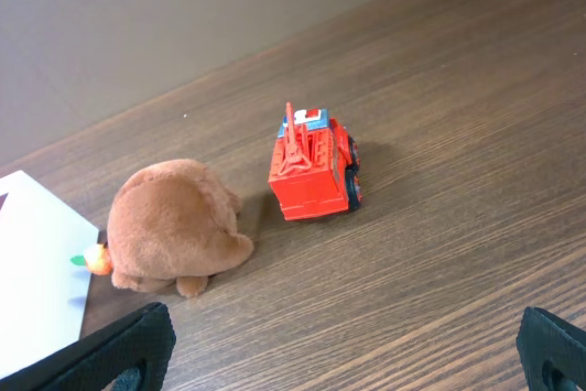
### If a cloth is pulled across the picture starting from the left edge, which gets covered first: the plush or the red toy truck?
The plush.

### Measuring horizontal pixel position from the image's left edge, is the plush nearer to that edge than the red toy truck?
Yes.

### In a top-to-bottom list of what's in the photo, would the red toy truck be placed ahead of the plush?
Yes.

